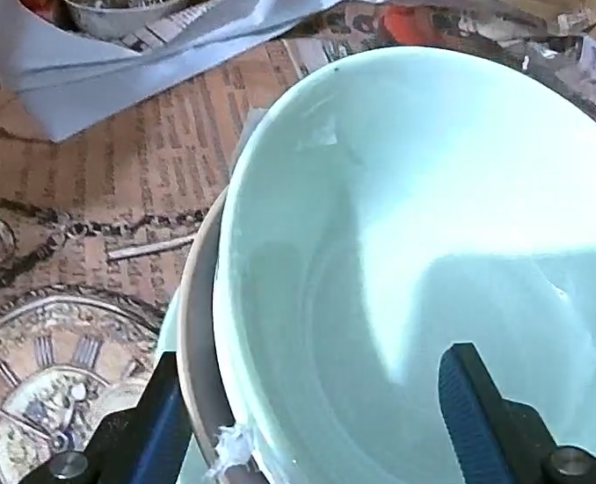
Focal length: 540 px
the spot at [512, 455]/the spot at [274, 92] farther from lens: The spot at [274, 92].
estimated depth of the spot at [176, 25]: 34.7 centimetres.
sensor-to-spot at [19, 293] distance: 21.2 centimetres.
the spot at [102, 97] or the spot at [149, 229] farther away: The spot at [102, 97].
